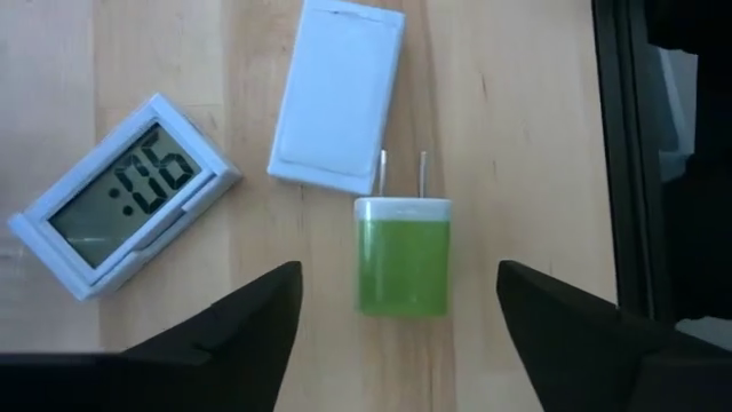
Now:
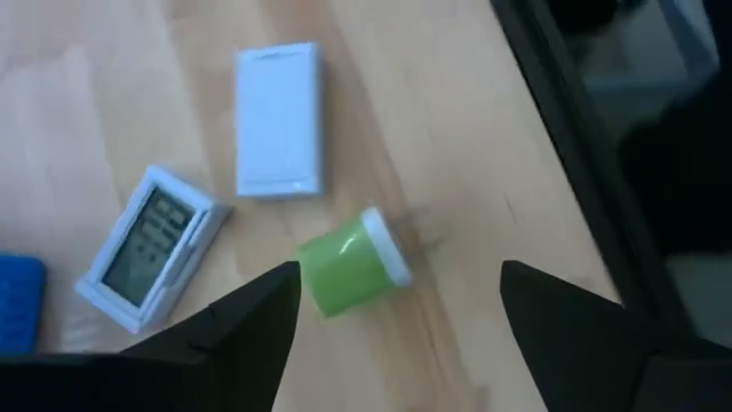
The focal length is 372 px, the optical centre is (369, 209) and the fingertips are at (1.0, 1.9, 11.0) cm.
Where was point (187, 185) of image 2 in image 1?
[196, 134]
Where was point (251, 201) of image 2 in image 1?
[273, 180]
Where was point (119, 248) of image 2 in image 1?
[85, 186]
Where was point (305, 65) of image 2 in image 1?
[388, 40]
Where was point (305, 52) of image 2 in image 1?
[394, 22]
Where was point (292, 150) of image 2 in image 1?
[345, 137]
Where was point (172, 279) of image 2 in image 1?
[145, 244]
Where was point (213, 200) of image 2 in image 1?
[226, 164]
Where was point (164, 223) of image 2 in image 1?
[154, 172]
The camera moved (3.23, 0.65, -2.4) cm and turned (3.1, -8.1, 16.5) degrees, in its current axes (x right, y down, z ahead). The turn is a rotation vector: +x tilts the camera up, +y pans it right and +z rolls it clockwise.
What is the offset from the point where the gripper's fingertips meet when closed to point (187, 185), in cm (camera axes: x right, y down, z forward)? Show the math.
Match in image 1: (196, 134)
Lens distortion: small
With the camera's turn undone = (196, 134) rotated by (-3.1, 8.1, -16.5) degrees = (246, 200)
Parallax in x = 246 - 187 = 59 px
Pixels from centre = 246 - 369 = -123 px
Depth = (focal length * move right - pixels from centre * move ahead) / parallax = (372 * 3.23 - (-123) * (-2.4)) / 59 = (1201.56 - 295.2) / 59 = 906.36 / 59 = 15.4 cm
Right of the camera = (x - centre x) * depth / focal length = (187 - 369) * 15.4 / 372 = -7.5 cm
Down from the camera = (y - centre y) * depth / focal length = (185 - 209) * 15.4 / 372 = -1.0 cm
Offset = (right, down, depth) - fingertips = (-7.5, -1.0, 15.4) - (1.0, 1.9, 11.0) = (-8.5, -2.9, 4.4) cm
Between the fingers? no
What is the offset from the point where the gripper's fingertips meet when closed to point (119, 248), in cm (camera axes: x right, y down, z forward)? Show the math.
Match in image 1: (85, 186)
Lens distortion: small
With the camera's turn undone = (85, 186) rotated by (-3.1, 8.1, -16.5) degrees = (167, 275)
Parallax in x = 167 - 119 = 48 px
Pixels from centre = 167 - 369 = -202 px
Depth = (focal length * move right - pixels from centre * move ahead) / parallax = (372 * 3.23 - (-202) * (-2.4)) / 48 = (1201.56 - 484.8) / 48 = 716.76 / 48 = 14.9 cm
Right of the camera = (x - centre x) * depth / focal length = (119 - 369) * 14.9 / 372 = -10.0 cm
Down from the camera = (y - centre y) * depth / focal length = (248 - 209) * 14.9 / 372 = 1.6 cm
Offset = (right, down, depth) - fingertips = (-10.0, 1.6, 14.9) - (1.0, 1.9, 11.0) = (-11.0, -0.3, 3.9) cm
Between the fingers? no
